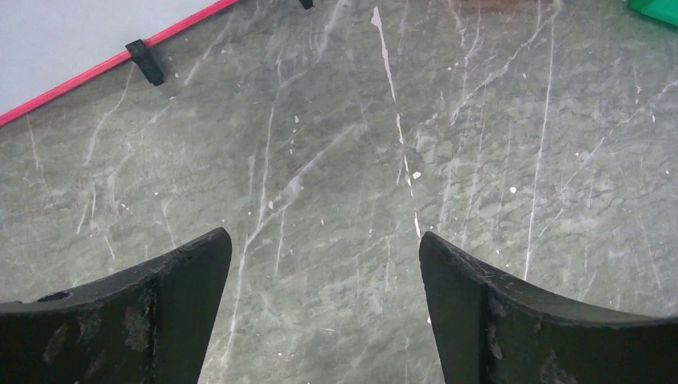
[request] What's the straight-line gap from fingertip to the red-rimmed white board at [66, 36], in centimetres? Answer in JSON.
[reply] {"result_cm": 25.3}
